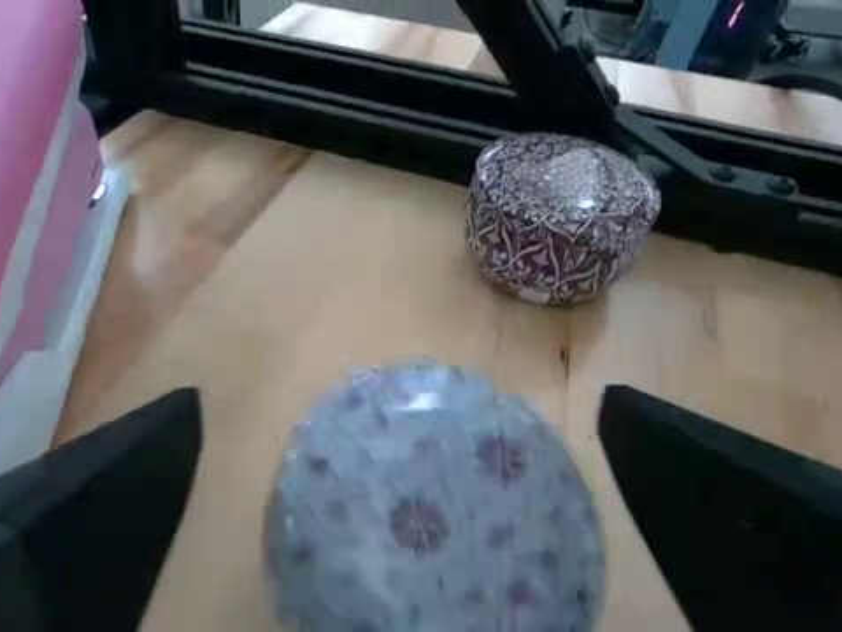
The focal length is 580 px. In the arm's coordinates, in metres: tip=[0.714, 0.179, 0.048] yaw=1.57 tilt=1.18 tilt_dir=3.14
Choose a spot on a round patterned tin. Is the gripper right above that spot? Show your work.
Round patterned tin: pixel (432, 509)
Going straight down, the gripper lands at: (406, 411)
Gap right in the image ≈ 0.002 m
Gap up in the image ≈ -0.023 m
Image right, in the arm's axes = (cos(yaw), sin(yaw)) = (cos(1.57), sin(1.57)) = (0.001, 1.000)
Image up, in the arm's axes = (-sin(yaw), cos(yaw)) = (-1.000, 0.001)
Move = gap right × image right + gap up × image up = 0.002 × (0.001, 1.000) + (-0.023) × (-1.000, 0.001) = (0.023, 0.002) m
New position = tip + move = (0.714, 0.179) + (0.023, 0.002) = (0.737, 0.181) m
Distance to move = √(0.023² + 0.002²) = 0.023 m
Lined up (within 0.02 m)? 0.023 ≥ 0.02, so no
